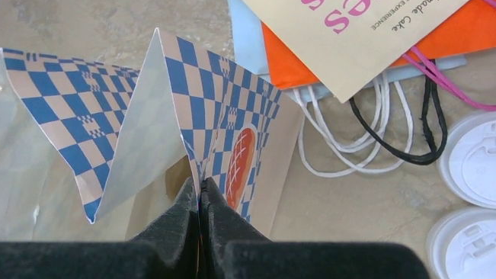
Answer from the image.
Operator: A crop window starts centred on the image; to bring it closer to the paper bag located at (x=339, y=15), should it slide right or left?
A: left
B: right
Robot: B: right
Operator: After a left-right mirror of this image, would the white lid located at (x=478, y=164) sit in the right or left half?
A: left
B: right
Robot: A: left
